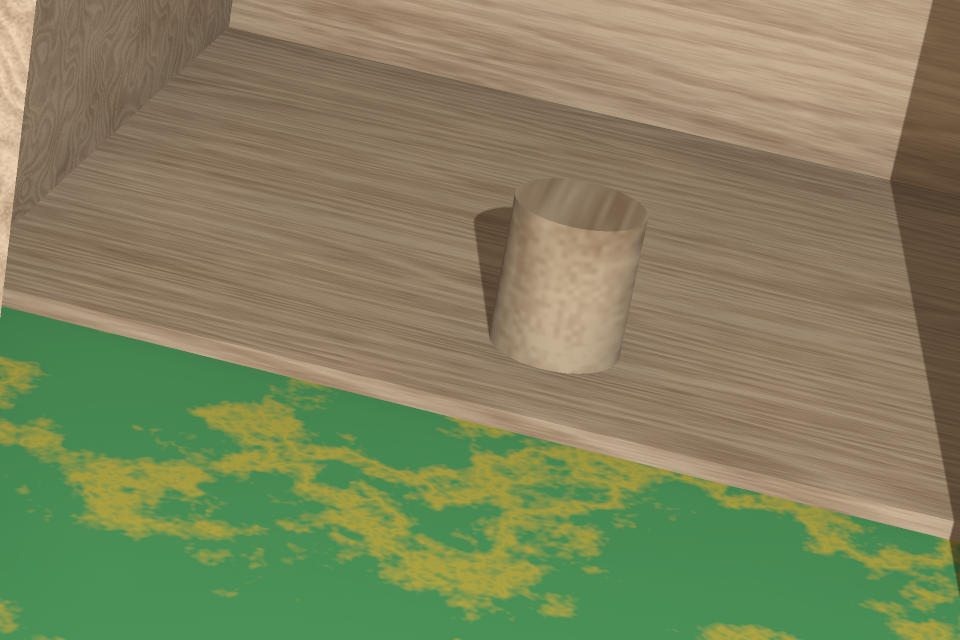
Looking at the cylinder at <567, 275> and the spot at <692, 95>, the one further back is the spot at <692, 95>.
The distance separating the spot at <20, 34> and the cylinder at <567, 275> is roughly 274 mm.
In camera coordinates, the spot at <110, 170> has a depth of 996 mm.
A straight line from the spot at <931, 1> to the spot at <692, 95> would be 97 mm long.
Depth-wise, of the spot at <931, 1> and the spot at <927, 611>, the nearer is the spot at <927, 611>.
Between the spot at <628, 453> and the spot at <20, 34>, the greater distance from the camera belongs to the spot at <628, 453>.
Seen from the camera, the spot at <57, 55> lies at a depth of 942 mm.
